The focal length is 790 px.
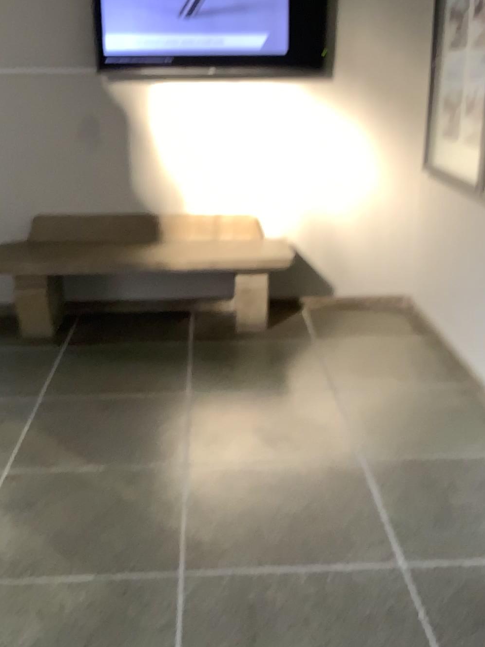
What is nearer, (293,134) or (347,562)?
(347,562)

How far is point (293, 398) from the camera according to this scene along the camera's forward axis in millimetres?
3655

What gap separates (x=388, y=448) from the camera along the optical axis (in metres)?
3.17

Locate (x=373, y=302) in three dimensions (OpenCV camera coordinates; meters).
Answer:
(0.83, -0.13, 4.97)

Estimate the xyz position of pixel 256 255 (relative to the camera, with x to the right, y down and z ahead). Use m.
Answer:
(0.08, -0.38, 4.44)

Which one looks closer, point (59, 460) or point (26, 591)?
point (26, 591)

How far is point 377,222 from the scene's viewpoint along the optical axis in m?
4.80

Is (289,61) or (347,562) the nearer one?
(347,562)

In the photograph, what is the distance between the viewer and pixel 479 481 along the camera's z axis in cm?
291

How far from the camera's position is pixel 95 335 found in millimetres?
4486

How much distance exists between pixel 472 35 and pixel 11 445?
2.69m

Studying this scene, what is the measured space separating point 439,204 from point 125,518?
2484 mm

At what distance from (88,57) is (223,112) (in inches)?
31.7

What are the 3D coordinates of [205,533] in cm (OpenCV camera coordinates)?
(-12, 70, 263)

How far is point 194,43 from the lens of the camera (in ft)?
14.3

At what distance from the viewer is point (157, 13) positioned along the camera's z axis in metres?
4.29

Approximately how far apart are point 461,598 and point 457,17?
275 centimetres

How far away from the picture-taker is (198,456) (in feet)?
10.3

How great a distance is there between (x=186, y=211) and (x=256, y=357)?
3.67 ft

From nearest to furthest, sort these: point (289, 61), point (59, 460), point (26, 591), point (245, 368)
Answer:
point (26, 591) → point (59, 460) → point (245, 368) → point (289, 61)

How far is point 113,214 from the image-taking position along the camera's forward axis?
4714mm

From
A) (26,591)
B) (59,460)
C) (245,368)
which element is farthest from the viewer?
(245,368)

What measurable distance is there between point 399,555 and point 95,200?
2.98 m
